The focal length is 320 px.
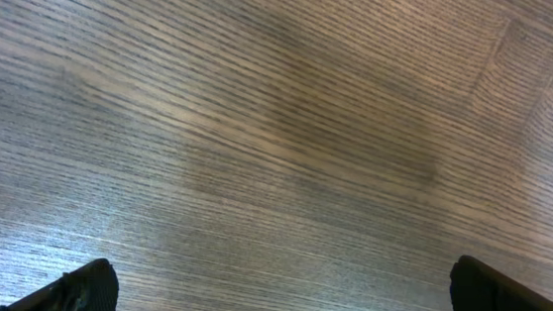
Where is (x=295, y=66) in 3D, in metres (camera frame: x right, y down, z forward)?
(0.008, -0.037, 0.136)

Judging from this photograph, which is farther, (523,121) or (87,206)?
(523,121)

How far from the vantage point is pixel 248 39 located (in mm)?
131

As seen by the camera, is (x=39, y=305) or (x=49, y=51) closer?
(x=39, y=305)

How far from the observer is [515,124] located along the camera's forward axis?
15.7 centimetres

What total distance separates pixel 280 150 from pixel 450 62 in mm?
87

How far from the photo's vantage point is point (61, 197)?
13.4 centimetres

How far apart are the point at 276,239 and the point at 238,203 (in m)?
0.026

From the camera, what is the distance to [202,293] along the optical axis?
153 millimetres

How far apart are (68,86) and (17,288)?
3.60 inches

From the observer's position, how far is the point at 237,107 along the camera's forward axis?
13.6 centimetres

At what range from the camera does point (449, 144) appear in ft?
0.506

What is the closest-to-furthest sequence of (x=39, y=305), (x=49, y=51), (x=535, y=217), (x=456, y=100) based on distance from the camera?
(x=39, y=305) → (x=49, y=51) → (x=456, y=100) → (x=535, y=217)

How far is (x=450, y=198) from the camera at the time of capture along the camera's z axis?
0.161 metres

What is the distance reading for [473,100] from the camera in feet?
0.496

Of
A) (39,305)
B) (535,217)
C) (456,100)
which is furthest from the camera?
(535,217)

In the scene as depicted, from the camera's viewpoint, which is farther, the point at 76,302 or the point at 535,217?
the point at 535,217

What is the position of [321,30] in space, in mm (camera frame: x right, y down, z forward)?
(19, -52, 134)

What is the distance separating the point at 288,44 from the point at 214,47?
3.0cm

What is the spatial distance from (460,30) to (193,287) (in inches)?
6.72

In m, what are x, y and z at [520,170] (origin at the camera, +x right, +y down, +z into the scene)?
(0.128, 0.008, 0.164)

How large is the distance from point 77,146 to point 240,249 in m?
0.081

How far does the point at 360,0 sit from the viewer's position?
13.4 cm
